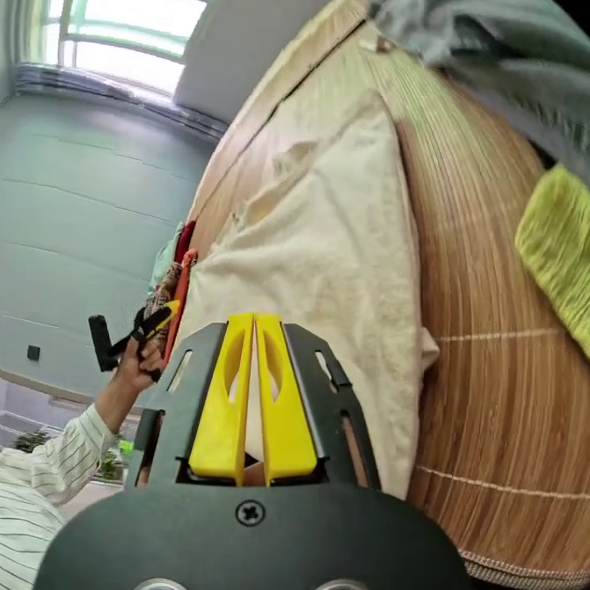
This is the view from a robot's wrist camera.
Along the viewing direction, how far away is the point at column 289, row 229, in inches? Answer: about 12.2 in
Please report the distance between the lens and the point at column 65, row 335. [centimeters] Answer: about 126.6 cm
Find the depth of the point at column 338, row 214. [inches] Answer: about 8.7 in
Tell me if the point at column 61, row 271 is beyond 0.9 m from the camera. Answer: yes
